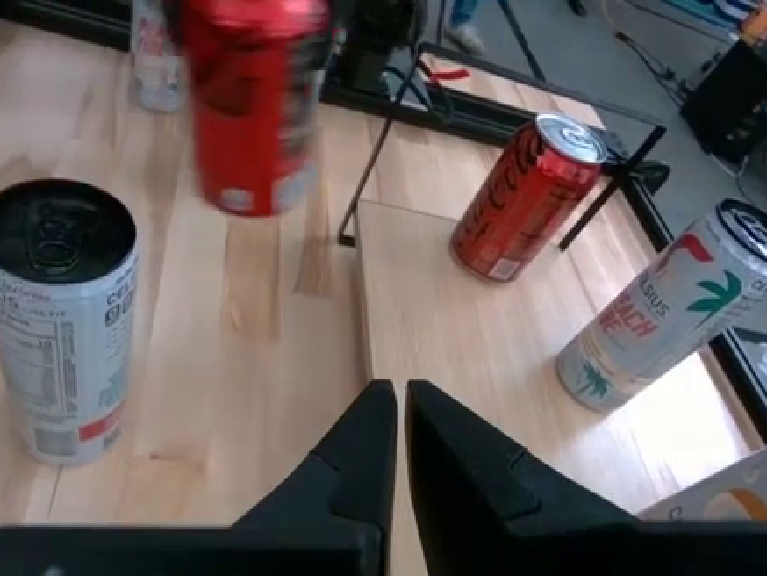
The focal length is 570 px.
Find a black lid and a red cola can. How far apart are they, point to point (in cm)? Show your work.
Black lid: at (57, 230), depth ≈ 21.3 cm
Red cola can: at (257, 41), depth ≈ 22.9 cm
Gap in the image plane ≈ 10.7 cm
Depth gap = 22.9 - 21.3 = 1.6 cm
Straight-line distance = sqrt(gap in the image plane^2 + depth gap^2) = sqrt(10.7^2 + 1.6^2) = 10.8 cm
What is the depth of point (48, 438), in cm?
28.1
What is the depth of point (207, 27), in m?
0.227
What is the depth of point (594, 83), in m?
3.280
